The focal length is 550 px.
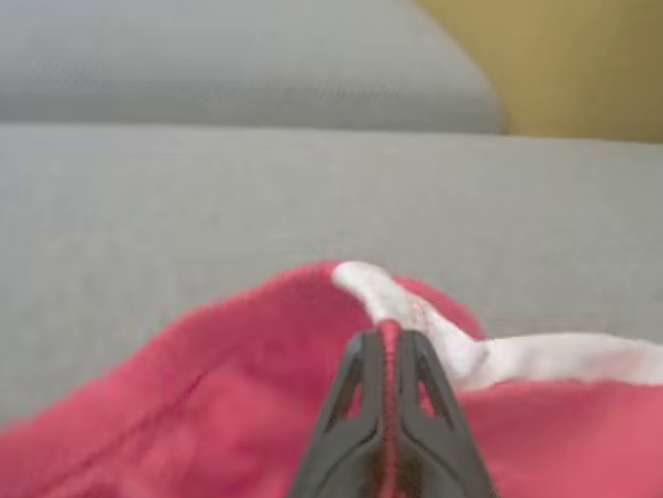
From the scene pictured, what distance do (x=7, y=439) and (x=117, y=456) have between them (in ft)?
0.092

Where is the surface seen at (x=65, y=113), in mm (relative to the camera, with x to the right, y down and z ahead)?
(-195, -99, 431)

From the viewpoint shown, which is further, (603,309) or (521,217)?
(521,217)

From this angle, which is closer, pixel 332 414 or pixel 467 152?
pixel 332 414

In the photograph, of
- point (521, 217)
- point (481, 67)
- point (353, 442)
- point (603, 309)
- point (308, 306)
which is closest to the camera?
point (353, 442)

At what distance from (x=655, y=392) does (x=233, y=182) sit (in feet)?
0.685

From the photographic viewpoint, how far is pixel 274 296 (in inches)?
6.37

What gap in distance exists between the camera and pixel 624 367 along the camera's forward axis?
174 mm

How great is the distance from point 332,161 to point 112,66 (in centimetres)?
22.8

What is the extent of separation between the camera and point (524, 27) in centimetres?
61.7

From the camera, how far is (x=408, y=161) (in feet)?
1.096

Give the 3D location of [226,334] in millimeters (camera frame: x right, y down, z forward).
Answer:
(-31, 25, 165)

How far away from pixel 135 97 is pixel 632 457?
0.420 metres

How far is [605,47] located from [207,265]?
0.498m

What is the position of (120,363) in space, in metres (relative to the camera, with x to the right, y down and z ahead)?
(-0.062, 0.034, 0.166)

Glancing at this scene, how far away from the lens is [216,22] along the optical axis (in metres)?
0.505

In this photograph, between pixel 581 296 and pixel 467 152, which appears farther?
pixel 467 152

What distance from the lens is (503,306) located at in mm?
232

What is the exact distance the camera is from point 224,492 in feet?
0.473

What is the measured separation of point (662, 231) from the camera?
314mm

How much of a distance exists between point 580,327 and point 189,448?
16.9cm

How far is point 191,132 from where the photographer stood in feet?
1.064

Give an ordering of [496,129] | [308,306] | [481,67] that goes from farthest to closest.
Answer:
[481,67] > [496,129] > [308,306]
